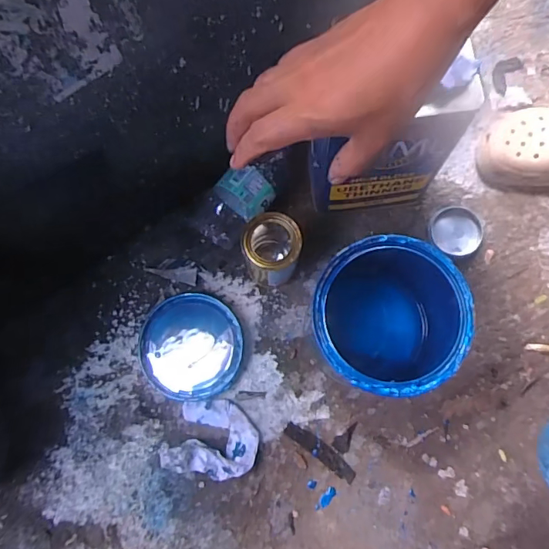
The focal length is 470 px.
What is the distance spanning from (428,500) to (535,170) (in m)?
0.482

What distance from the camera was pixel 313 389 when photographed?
2.159 ft

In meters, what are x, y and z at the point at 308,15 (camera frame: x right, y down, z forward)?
(0.035, -0.273, 0.495)

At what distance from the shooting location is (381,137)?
1.010ft

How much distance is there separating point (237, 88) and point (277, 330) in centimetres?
33.1

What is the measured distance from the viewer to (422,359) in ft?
2.001

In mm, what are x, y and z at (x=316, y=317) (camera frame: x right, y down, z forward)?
(44, 44, 487)

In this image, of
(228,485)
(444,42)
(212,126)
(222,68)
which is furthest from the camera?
(228,485)

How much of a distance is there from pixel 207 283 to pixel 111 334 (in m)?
0.158

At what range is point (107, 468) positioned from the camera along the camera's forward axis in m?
0.644

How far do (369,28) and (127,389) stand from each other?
1.845 ft

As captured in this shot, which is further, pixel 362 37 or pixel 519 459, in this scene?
pixel 519 459

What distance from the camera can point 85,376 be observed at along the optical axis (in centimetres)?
67.2

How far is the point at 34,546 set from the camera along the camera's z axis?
618 mm

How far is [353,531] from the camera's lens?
0.609 m

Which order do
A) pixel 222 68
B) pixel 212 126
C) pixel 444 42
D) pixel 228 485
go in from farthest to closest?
pixel 228 485
pixel 212 126
pixel 222 68
pixel 444 42

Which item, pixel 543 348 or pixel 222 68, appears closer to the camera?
pixel 222 68

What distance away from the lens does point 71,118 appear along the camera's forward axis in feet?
1.353

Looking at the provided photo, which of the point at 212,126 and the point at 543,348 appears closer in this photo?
the point at 212,126

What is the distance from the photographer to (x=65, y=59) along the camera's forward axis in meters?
0.361

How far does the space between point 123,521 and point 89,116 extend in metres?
0.513

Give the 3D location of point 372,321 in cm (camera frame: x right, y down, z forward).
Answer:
(13.7, 6.6, 65.8)

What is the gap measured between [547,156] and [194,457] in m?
0.639
